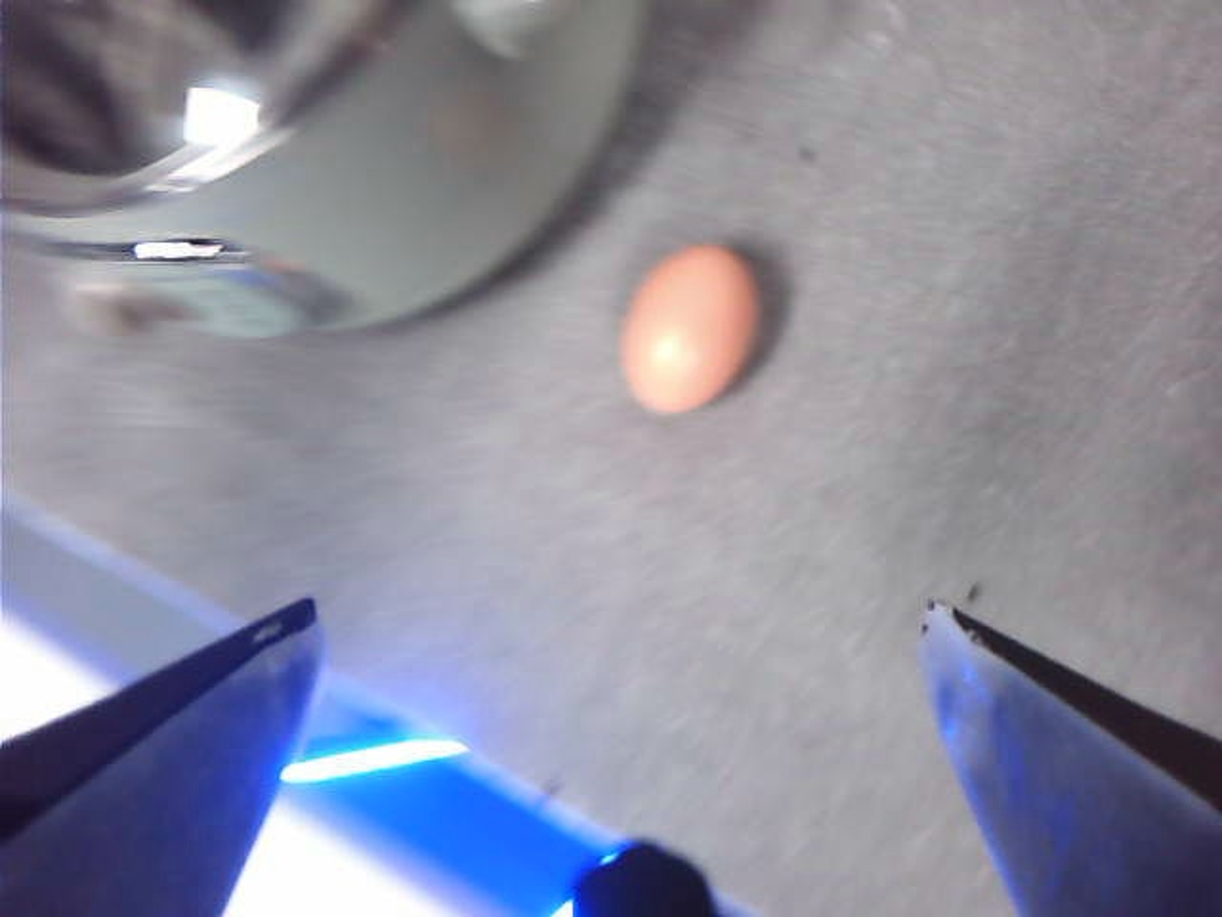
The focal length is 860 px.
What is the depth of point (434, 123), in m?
0.251
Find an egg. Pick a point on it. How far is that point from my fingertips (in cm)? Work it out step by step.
Where the fingertips would meet: at (625, 622), depth ≈ 13.4 cm
Egg: at (690, 325), depth ≈ 28.9 cm
Forward = object depth − fingertip depth = 28.9 − 13.4 = 15.5 cm
Right of the fingertips ≈ 2.2 cm
Down from the fingertips ≈ -7.0 cm
Distance = √(forward² + right² + down²) = √(15.5² + 2.2² + (-7.0)²) = 17.1 cm
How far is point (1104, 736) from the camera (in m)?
0.090
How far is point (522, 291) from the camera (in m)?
0.348
